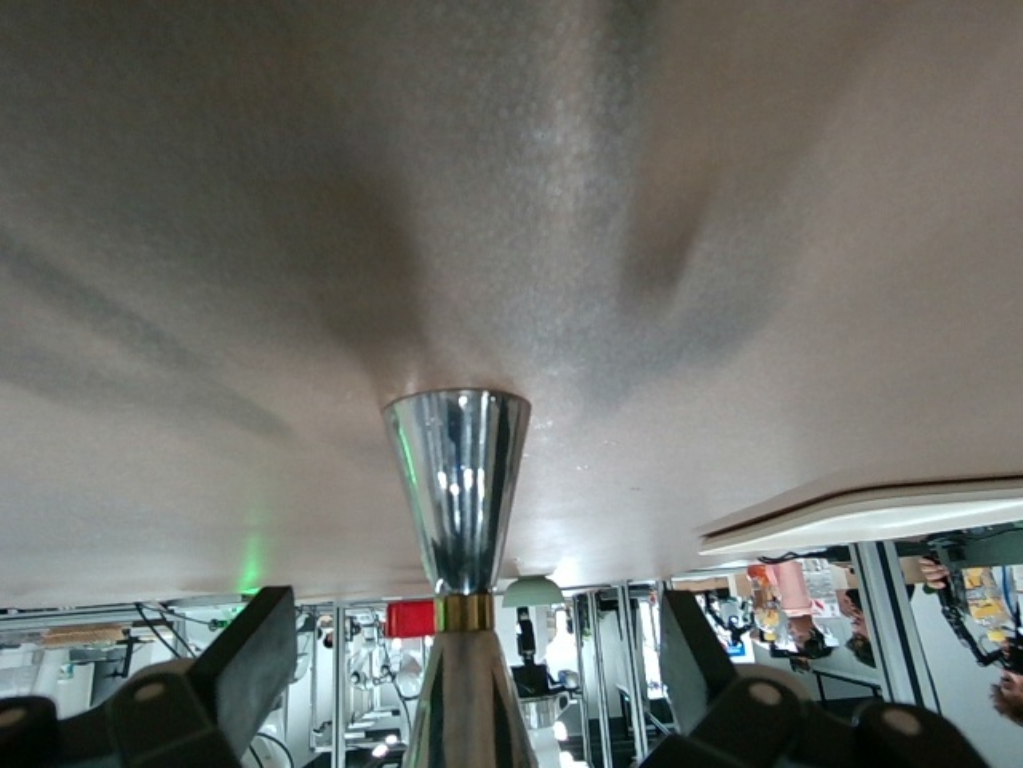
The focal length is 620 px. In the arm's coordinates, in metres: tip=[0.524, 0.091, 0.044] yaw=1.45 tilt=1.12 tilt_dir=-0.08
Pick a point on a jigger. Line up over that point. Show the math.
Jigger: at (456, 439)
Going straight down, the gripper lands at: (464, 430)
Gap right in the image: about 0.001 m
Gap up in the image: about 0.028 m
Image right, in the arm's axes = (cos(yaw), sin(yaw)) = (cos(1.45), sin(1.45)) = (0.121, 0.993)
Image up, in the arm's axes = (-sin(yaw), cos(yaw)) = (-0.993, 0.121)
Move = gap right * image right + gap up * image up = 0.001 * (0.121, 0.993) + 0.028 * (-0.993, 0.121) = (-0.028, 0.004) m
New position = tip + move = (0.524, 0.091) + (-0.028, 0.004) = (0.496, 0.095) m
Distance to move = sqrt((-0.028)^2 + 0.004^2) = 0.028 m
Already lined up (within 0.02 m)? 0.028 >= 0.02, so no
